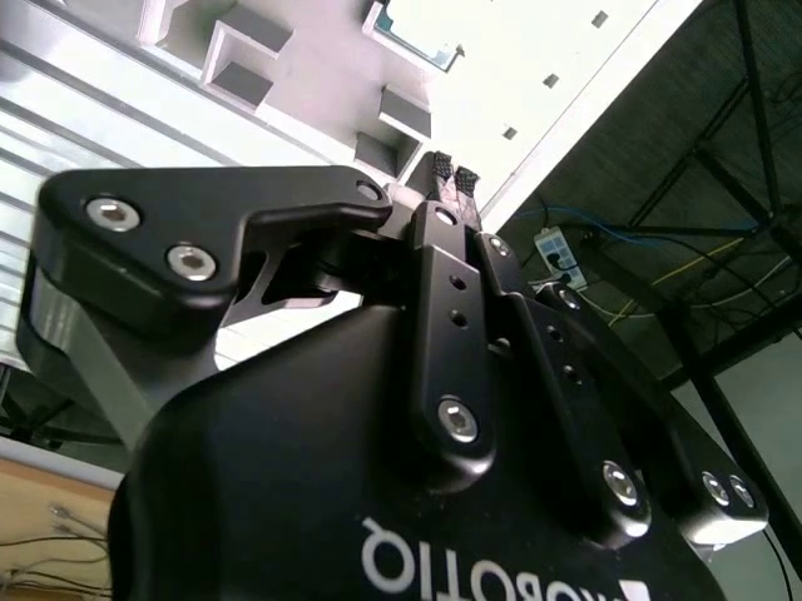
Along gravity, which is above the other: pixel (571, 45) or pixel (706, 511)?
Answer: Pixel (706, 511)
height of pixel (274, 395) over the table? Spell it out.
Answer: Twenty-eight centimetres
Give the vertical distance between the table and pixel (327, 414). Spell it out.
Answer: Twenty-eight centimetres
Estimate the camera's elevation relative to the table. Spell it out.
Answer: Thirty-two centimetres
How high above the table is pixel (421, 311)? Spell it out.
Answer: Twenty-five centimetres
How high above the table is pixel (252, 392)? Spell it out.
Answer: Twenty-eight centimetres
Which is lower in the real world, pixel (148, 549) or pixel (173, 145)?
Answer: Pixel (173, 145)
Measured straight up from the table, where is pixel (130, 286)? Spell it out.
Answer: Twenty-seven centimetres
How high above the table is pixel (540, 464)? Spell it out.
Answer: Twenty-seven centimetres
